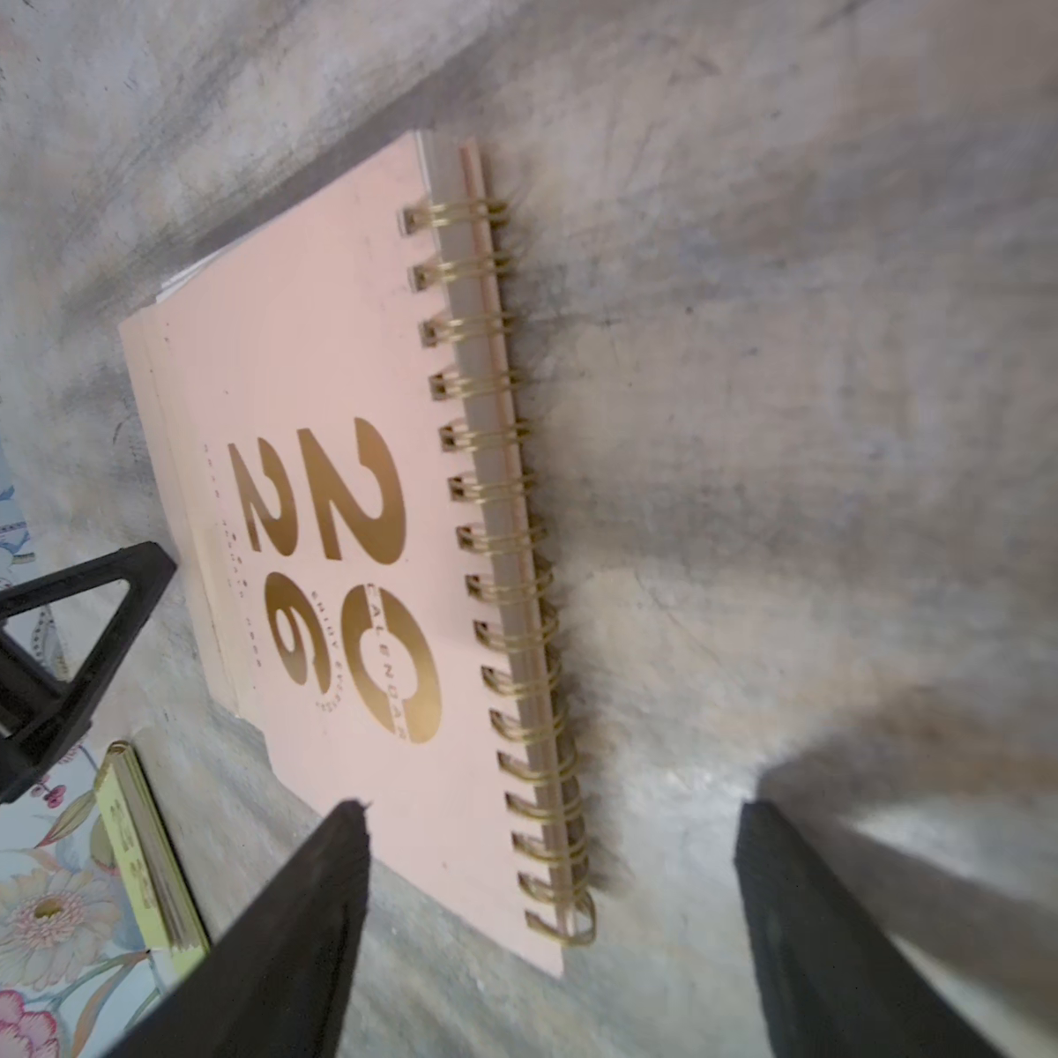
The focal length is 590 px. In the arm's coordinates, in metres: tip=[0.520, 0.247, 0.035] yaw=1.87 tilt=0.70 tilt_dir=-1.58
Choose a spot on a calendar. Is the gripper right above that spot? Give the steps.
Calendar: pixel (327, 549)
Spot straight below the gripper: (637, 770)
Error right in the image ≈ -0.080 m
Error up in the image ≈ 0.027 m
Image right, in the arm's axes = (cos(yaw), sin(yaw)) = (cos(1.87), sin(1.87)) = (-0.295, 0.956)
Image up, in the arm's axes = (-sin(yaw), cos(yaw)) = (-0.956, -0.295)
Move = error right × image right + error up × image up = -0.080 × (-0.295, 0.956) + 0.027 × (-0.956, -0.295) = (-0.002, -0.084) m
Target = tip + move = (0.520, 0.247) + (-0.002, -0.084) = (0.518, 0.163) m
Length of the move = √((-0.002)² + (-0.084)²) = 0.084 m
Lined up (within 0.02 m)? 0.084 ≥ 0.02, so no
